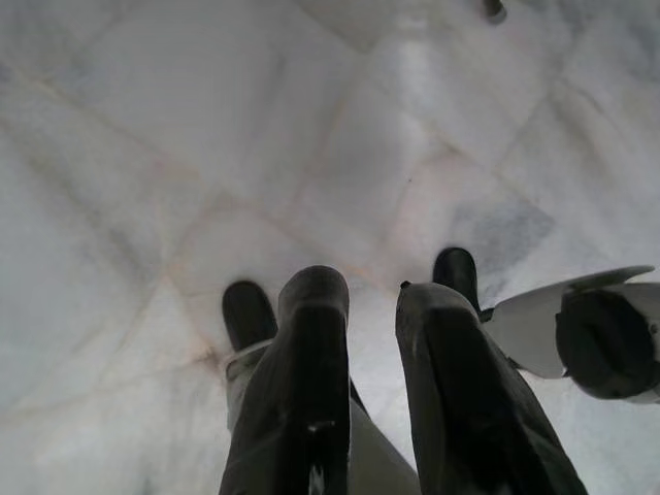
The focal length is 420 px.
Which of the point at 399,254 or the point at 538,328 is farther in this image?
the point at 399,254

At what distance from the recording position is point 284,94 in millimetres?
622

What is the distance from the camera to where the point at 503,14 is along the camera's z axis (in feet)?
2.162

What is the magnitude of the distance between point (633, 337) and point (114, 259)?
60.8 centimetres

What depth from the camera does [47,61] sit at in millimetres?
571

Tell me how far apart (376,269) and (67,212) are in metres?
0.457

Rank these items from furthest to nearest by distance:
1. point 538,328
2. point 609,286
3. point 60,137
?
point 60,137 → point 538,328 → point 609,286

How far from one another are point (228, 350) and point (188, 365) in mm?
62

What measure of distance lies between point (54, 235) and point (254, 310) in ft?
0.985

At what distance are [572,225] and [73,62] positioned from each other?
81.3 cm

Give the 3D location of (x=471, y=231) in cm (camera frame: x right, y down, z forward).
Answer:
(22.6, -2.6, 67.7)

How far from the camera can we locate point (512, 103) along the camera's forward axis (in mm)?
679

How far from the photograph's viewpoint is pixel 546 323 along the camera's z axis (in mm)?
372

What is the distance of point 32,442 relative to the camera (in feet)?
1.932

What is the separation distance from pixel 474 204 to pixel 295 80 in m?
0.344

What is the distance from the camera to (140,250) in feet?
1.965

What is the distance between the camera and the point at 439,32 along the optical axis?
0.656m

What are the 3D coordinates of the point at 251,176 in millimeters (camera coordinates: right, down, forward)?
(-122, -105, 619)

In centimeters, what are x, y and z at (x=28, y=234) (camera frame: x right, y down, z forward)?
(-42.6, -1.8, 57.7)

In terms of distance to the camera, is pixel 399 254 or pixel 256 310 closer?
pixel 256 310

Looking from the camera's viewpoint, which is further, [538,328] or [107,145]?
[107,145]

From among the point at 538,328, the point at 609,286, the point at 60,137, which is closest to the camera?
the point at 609,286

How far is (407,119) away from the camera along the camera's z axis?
0.653 metres
